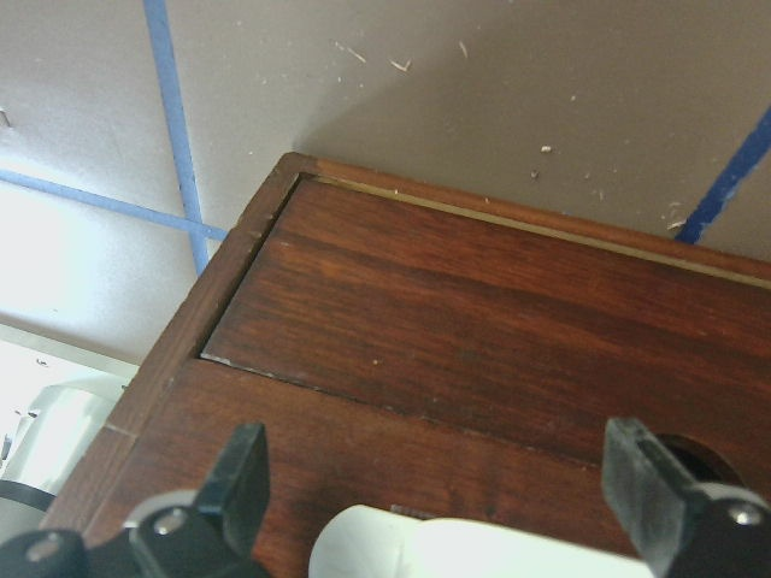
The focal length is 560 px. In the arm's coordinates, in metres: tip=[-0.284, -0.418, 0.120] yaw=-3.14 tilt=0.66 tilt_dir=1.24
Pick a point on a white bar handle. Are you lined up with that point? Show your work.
White bar handle: at (404, 549)
Where the gripper would land, going straight down: (496, 167)
Gap right in the picture ≈ -0.001 m
Gap up in the picture ≈ -0.018 m
Picture right, in the arm's axes = (cos(yaw), sin(yaw)) = (cos(-3.14), sin(-3.14)) = (-1.000, -0.002)
Picture up, in the arm's axes = (-sin(yaw), cos(yaw)) = (0.002, -1.000)
Move = gap right × picture right + gap up × picture up = -0.001 × (-1.000, -0.002) + (-0.018) × (0.002, -1.000) = (0.001, 0.018) m
Goal = tip + move = (-0.284, -0.418) + (0.001, 0.018) = (-0.283, -0.400) m
Length of the move = √(0.001² + 0.018²) = 0.018 m
Lined up (within 0.02 m)? 0.018 < 0.02, so yes
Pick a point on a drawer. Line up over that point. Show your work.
Drawer: at (482, 336)
Where the gripper would land, going straight down: (496, 167)
Gap right in the picture ≈ 0.008 m, after correcting for the viewing angle (in raw pixels, the point is left of the landing spot)
Gap up in the picture ≈ -0.017 m
Picture right, in the arm's axes = (cos(yaw), sin(yaw)) = (cos(-3.14), sin(-3.14)) = (-1.000, -0.002)
Picture up, in the arm's axes = (-sin(yaw), cos(yaw)) = (0.002, -1.000)
Move = gap right × picture right + gap up × picture up = 0.008 × (-1.000, -0.002) + (-0.017) × (0.002, -1.000) = (-0.008, 0.017) m
Goal = tip + move = (-0.284, -0.418) + (-0.008, 0.017) = (-0.292, -0.401) m
Length of the move = √((-0.008)² + 0.017²) = 0.019 m
Lined up already (within 0.02 m)? 0.019 < 0.02, so yes
